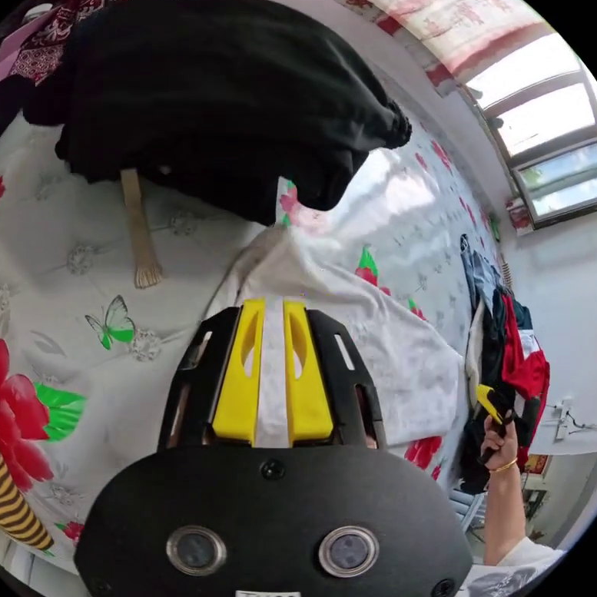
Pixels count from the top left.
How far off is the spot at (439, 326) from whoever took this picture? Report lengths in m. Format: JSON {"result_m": 0.653}
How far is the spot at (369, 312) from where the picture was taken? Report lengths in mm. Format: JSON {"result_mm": 449}
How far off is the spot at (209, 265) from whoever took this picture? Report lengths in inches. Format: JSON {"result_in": 11.8}
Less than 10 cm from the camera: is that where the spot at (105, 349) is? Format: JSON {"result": false}
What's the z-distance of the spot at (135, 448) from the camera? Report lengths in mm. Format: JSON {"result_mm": 197}
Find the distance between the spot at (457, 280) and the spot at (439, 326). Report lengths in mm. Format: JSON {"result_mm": 328}
